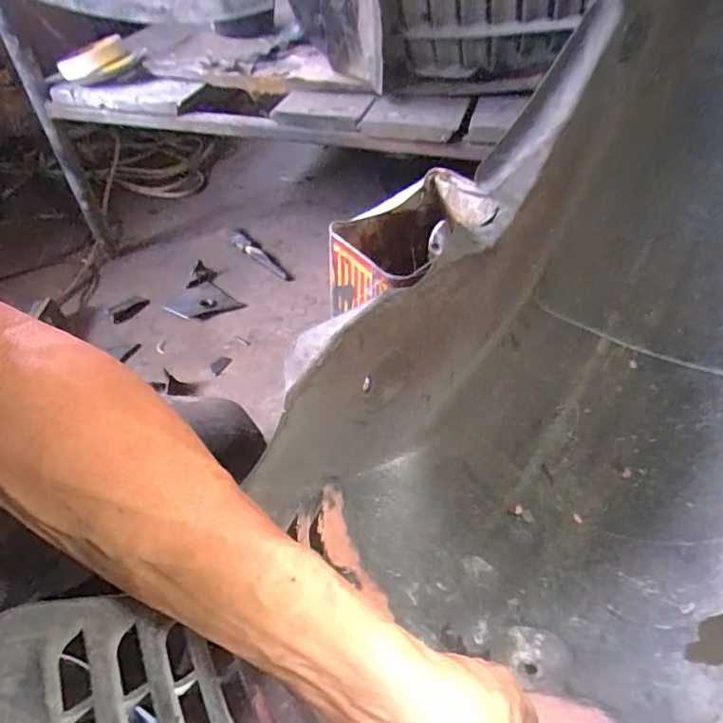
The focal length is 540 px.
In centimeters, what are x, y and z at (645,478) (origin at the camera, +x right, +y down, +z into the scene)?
(29.6, 12.2, 56.4)

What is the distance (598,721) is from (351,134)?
58.5 cm

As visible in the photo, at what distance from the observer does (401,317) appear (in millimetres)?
424

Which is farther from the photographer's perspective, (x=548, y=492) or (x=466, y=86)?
(x=466, y=86)

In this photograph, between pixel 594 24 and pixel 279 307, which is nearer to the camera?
pixel 594 24

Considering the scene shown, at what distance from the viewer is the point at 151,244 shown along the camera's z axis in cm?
90.5

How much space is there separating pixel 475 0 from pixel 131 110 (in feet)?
1.410

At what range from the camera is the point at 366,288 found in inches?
18.74

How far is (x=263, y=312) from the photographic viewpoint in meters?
0.783

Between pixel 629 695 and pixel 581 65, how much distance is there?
481mm

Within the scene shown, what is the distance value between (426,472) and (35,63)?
70.8 centimetres

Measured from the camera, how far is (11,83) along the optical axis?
1.096 meters

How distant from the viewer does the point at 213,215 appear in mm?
981

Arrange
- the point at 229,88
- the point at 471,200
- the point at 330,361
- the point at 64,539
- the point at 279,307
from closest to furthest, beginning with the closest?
the point at 64,539
the point at 330,361
the point at 471,200
the point at 229,88
the point at 279,307

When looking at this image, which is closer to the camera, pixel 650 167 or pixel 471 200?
pixel 471 200

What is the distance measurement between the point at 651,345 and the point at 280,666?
22.95 inches

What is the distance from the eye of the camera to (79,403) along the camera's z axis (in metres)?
0.227

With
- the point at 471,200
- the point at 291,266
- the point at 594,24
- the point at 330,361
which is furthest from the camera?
the point at 291,266

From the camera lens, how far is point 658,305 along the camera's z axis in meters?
0.664

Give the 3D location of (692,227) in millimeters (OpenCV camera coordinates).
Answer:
(394, -160, 646)

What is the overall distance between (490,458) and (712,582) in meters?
0.227

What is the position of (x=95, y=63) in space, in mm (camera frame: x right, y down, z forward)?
(-343, -385, 698)

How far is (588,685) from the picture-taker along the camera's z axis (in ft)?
1.246
